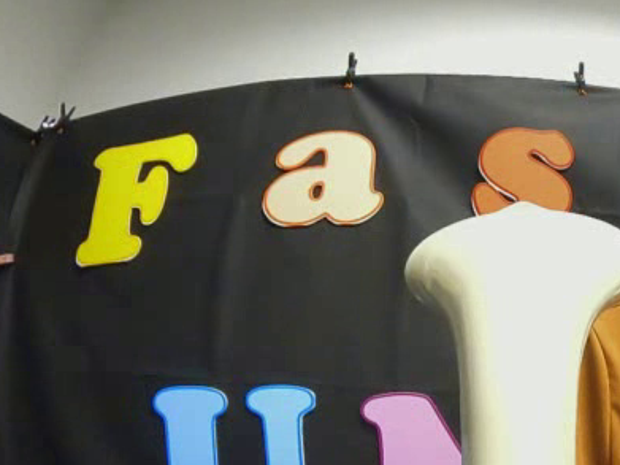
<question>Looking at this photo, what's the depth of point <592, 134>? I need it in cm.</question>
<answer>It's about 98.8 cm away.</answer>
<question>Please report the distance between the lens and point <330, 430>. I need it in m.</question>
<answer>It's roughly 0.844 m from the lens.</answer>
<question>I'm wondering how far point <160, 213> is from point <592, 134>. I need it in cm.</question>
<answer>91.7 cm or so.</answer>
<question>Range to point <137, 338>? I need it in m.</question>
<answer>The depth is 0.995 m.</answer>
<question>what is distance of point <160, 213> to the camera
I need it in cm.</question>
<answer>Depth: 109.3 cm.</answer>
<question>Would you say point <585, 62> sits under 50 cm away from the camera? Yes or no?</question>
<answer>no</answer>
